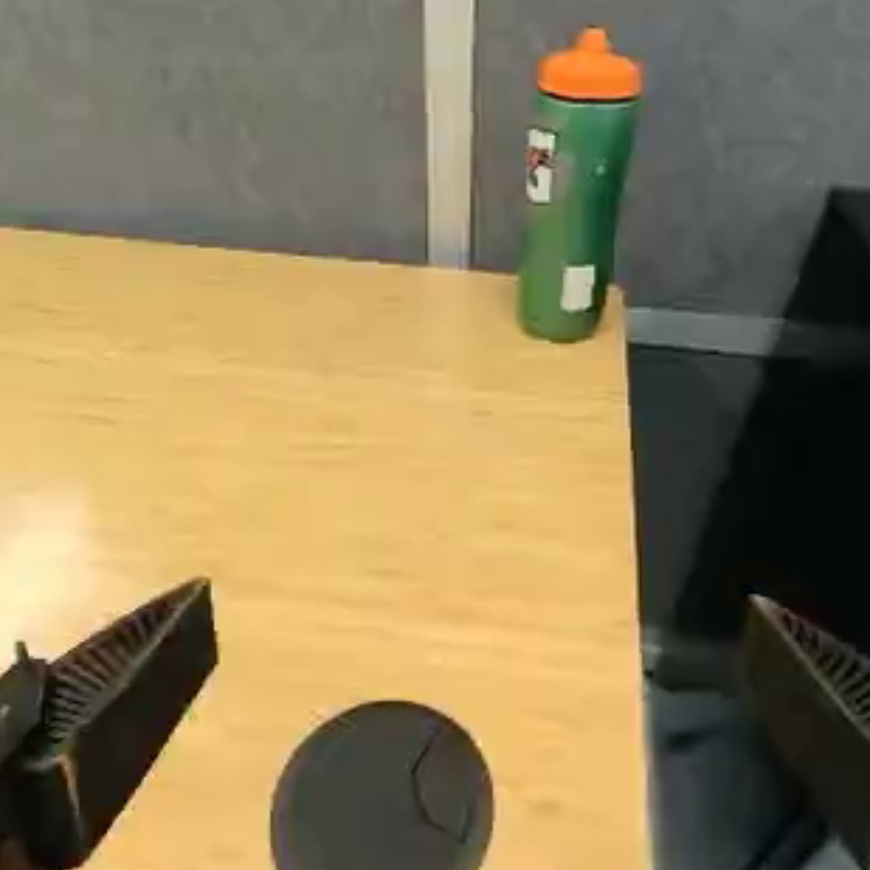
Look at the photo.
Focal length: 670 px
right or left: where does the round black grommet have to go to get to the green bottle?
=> right
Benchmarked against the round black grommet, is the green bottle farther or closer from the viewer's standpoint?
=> farther
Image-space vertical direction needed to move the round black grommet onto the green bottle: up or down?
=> up
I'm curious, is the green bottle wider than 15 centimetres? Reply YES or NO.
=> NO
